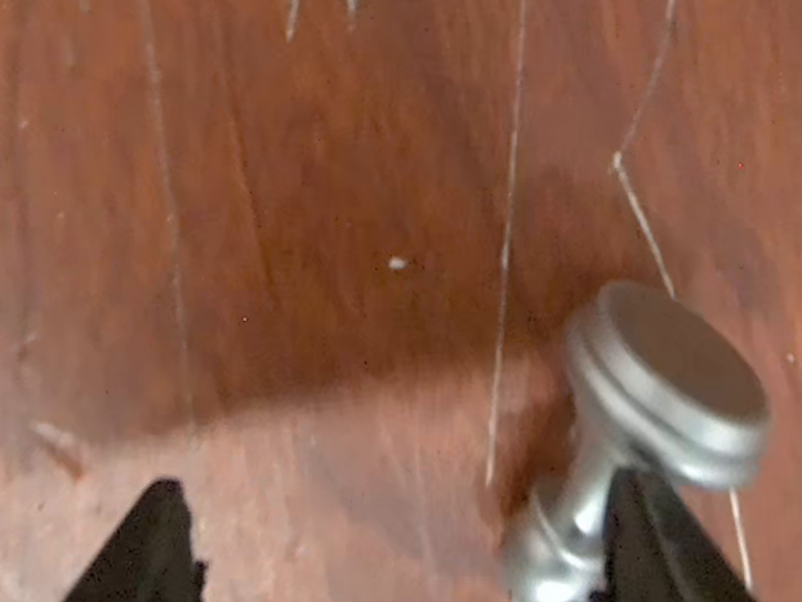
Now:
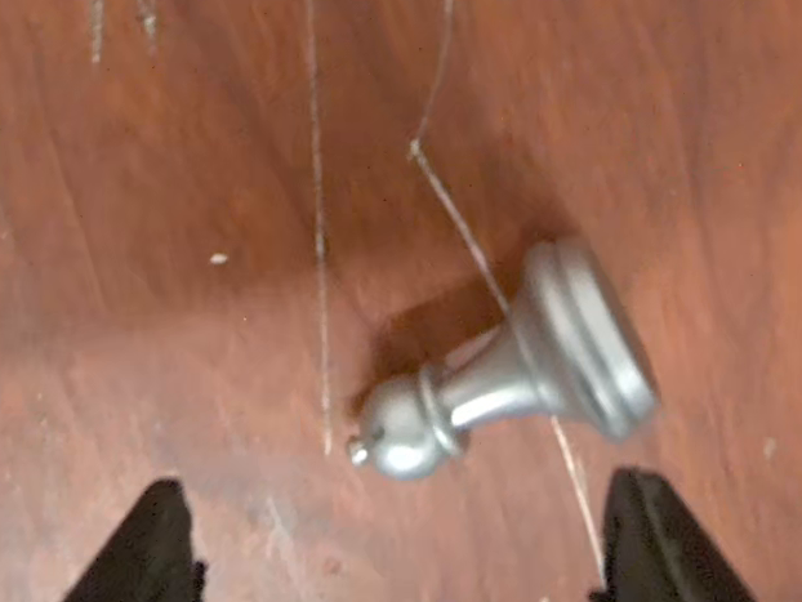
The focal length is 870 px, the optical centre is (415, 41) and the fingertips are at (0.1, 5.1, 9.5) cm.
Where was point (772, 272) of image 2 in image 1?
out of view
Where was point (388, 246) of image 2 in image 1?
[576, 265]
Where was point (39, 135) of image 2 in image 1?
[219, 112]
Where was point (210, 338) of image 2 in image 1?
[379, 349]
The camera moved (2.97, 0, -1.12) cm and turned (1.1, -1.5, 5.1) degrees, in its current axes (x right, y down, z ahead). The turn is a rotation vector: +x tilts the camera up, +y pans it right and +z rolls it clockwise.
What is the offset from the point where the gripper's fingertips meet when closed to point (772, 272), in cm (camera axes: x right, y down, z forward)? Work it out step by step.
Match in image 1: out of view, so can't triangulate
Depth ~ 13.0 cm
Right of the camera ~ 5.4 cm
Down from the camera ~ 3.2 cm
Offset = (right, down, depth) - fingertips = (5.4, 3.2, 13.0) - (0.1, 5.1, 9.5) = (5.3, -1.9, 3.5) cm
Would closing now pinch that exact spot? no
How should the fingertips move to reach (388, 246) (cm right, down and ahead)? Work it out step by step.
Match in image 1: (576, 265)
Lens distortion: small
Without the rotation = (576, 265) rotated by (-1.1, 1.5, -5.1) degrees = (621, 268)
Parallax in x = 621 - 388 = 233 px
Pixels from centre = 621 - 415 = 206 px
Depth = (focal length * move right - pixels from centre * move ahead) / parallax = (870 * 2.97 - 206 * (-1.12)) / 233 = (2583.9 - (-230.72)) / 233 = 2814.62 / 233 = 12.1 cm
Right of the camera ~ -0.4 cm
Down from the camera ~ 2.7 cm
Offset = (right, down, depth) - fingertips = (-0.4, 2.7, 12.1) - (0.1, 5.1, 9.5) = (-0.5, -2.4, 2.6) cm
Would closing now pinch that exact spot? no
